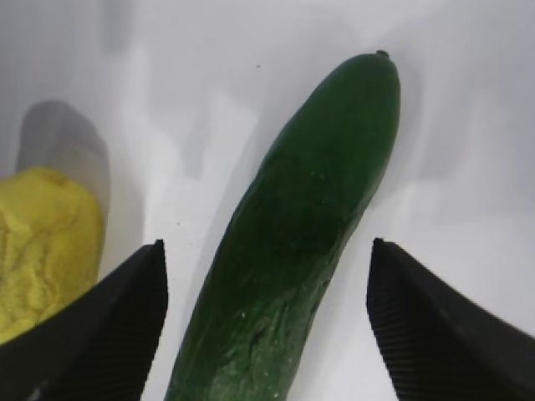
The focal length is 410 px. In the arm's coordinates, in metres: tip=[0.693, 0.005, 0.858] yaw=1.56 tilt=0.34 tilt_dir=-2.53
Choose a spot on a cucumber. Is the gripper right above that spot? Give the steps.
Cucumber: at (292, 251)
Spot straight below the gripper: (265, 271)
Offset right in the image ≈ 0.008 m
Offset up in the image ≈ 0.007 m
Image right, in the arm's axes = (cos(yaw), sin(yaw)) = (cos(1.56), sin(1.56)) = (0.011, 1.000)
Image up, in the arm's axes = (-sin(yaw), cos(yaw)) = (-1.000, 0.011)
Move = offset right · image right + offset up · image up = 0.008 · (0.011, 1.000) + 0.007 · (-1.000, 0.011) = (-0.007, 0.008) m
Target = tip + move = (0.693, 0.005) + (-0.007, 0.008) = (0.686, 0.013) m
Distance to move = √((-0.007)² + 0.008²) = 0.011 m
Lined up (within 0.02 m)? 0.011 < 0.02, so yes
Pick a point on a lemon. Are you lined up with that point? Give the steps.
Lemon: at (42, 242)
Spot straight below the gripper: (265, 271)
Offset right in the image ≈ -0.075 m
Offset up in the image ≈ 0.004 m
Image right, in the arm's axes = (cos(yaw), sin(yaw)) = (cos(1.56), sin(1.56)) = (0.011, 1.000)
Image up, in the arm's axes = (-sin(yaw), cos(yaw)) = (-1.000, 0.011)
Move = offset right · image right + offset up · image up = -0.075 · (0.011, 1.000) + 0.004 · (-1.000, 0.011) = (-0.005, -0.075) m
Target = tip + move = (0.693, 0.005) + (-0.005, -0.075) = (0.688, -0.070) m
Distance to move = √((-0.005)² + (-0.075)²) = 0.075 m
Lined up (within 0.02 m)? 0.075 ≥ 0.02, so no
